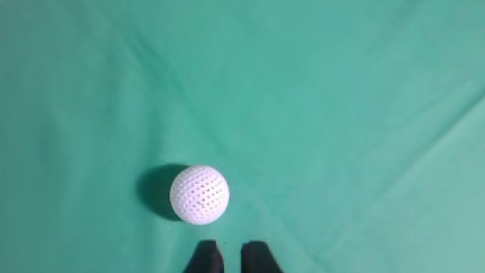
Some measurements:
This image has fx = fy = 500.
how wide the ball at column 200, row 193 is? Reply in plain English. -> The estimated width of the ball at column 200, row 193 is 4.2 cm.
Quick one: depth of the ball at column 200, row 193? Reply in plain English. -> The photo places the ball at column 200, row 193 at a depth of 34.1 cm.
